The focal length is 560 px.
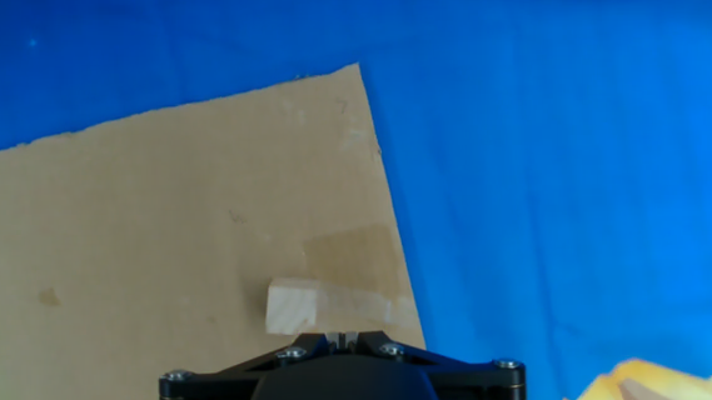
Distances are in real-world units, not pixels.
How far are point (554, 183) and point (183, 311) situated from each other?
26.9 cm

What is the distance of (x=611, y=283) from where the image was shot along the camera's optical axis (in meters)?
0.395

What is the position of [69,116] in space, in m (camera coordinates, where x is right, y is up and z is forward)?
(-0.195, 0.057, 0.382)

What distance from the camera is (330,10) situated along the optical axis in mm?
383

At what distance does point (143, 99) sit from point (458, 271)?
0.807ft

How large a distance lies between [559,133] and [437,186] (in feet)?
0.299

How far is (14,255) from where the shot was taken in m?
0.382

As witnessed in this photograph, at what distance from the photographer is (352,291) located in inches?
15.27

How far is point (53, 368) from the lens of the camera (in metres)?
0.386

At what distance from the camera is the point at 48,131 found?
1.254 feet

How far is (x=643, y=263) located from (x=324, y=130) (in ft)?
0.781

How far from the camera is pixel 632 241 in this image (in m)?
0.394

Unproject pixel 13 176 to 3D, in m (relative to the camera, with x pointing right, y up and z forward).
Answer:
(-0.233, 0.016, 0.381)

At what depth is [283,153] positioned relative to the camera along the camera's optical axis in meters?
0.383

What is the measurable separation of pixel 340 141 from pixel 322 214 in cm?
5.1

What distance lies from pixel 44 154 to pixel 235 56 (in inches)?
5.73

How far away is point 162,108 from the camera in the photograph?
38.3 cm

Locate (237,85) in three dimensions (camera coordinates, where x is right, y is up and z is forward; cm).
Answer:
(-8.1, 7.8, 38.3)
